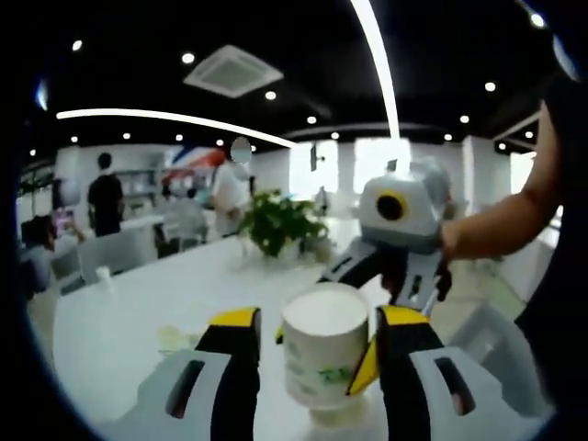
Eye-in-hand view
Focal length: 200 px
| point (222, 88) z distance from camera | 190.0 centimetres |
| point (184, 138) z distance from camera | 422.3 centimetres |
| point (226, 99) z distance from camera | 292.3 centimetres |
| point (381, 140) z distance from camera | 499.3 centimetres |
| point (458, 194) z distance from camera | 423.4 centimetres |
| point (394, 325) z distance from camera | 8.0 centimetres |
